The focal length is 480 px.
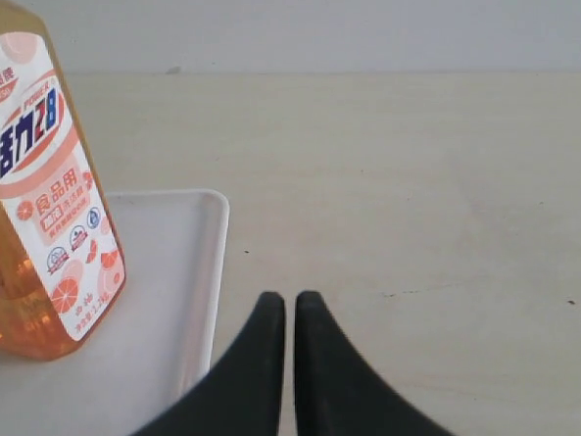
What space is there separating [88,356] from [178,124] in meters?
0.313

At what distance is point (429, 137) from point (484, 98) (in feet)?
0.417

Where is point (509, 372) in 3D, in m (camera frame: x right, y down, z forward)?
(0.135, 0.095, 0.302)

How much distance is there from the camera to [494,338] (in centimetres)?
32.2

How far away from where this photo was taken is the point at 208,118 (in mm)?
577

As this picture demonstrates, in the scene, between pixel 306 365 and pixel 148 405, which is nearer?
pixel 306 365

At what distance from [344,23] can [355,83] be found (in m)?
0.079

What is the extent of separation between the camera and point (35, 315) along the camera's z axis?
0.279 meters

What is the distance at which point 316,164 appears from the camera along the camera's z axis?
0.491 m

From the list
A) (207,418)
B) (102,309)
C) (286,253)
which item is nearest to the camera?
(207,418)

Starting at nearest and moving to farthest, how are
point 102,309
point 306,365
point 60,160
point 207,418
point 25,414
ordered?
point 207,418, point 306,365, point 60,160, point 25,414, point 102,309

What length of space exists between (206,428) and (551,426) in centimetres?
27.8

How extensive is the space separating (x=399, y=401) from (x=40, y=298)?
24.8cm

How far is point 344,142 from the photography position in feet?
1.711

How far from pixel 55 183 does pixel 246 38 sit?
452 mm

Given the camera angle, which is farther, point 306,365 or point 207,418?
point 306,365

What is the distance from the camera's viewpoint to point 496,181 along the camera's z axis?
45.6 cm

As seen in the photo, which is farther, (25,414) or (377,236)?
(377,236)

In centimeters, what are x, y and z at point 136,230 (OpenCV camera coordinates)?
(-13.2, 1.1, 41.9)

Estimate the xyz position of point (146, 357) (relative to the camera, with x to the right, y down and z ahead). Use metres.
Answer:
(-0.094, 0.090, 0.321)

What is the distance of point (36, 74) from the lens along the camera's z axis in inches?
9.41

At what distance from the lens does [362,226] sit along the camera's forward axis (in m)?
0.412

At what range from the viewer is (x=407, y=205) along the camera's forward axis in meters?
0.433
